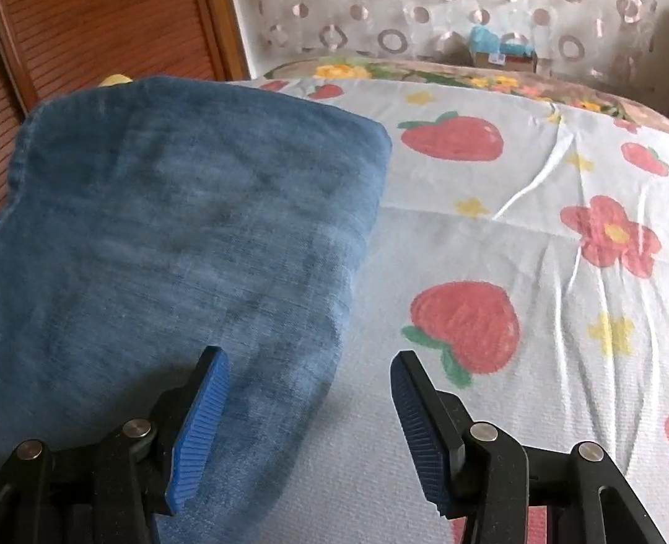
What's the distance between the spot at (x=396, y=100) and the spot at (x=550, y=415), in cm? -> approximately 28.7 cm
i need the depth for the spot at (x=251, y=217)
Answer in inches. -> approximately 6.1 in
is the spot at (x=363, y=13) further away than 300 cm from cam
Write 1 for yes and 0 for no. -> 0
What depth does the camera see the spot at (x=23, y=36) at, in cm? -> approximately 49.0 cm
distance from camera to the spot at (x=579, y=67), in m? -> approximately 1.402 m
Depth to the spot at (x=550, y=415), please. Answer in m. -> approximately 0.117 m
